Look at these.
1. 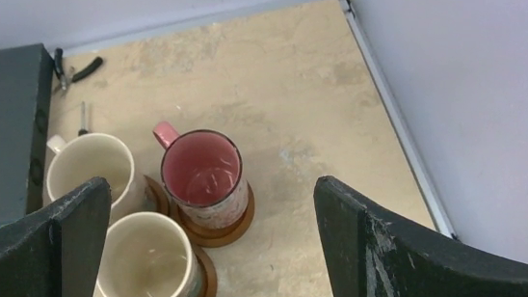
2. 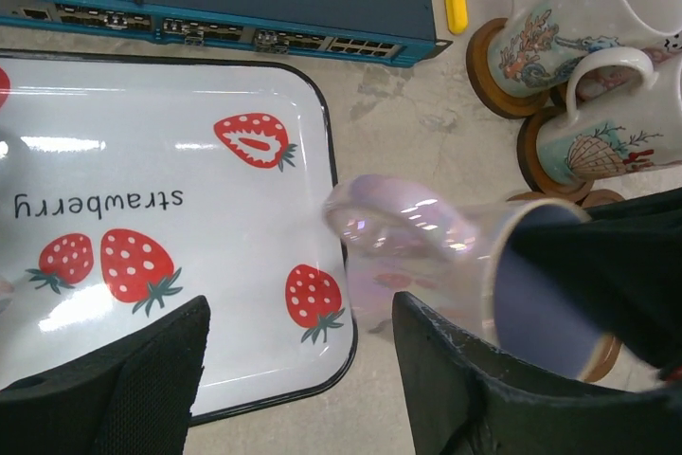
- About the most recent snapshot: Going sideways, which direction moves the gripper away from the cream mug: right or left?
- Left.
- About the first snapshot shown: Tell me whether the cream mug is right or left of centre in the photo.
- Left.
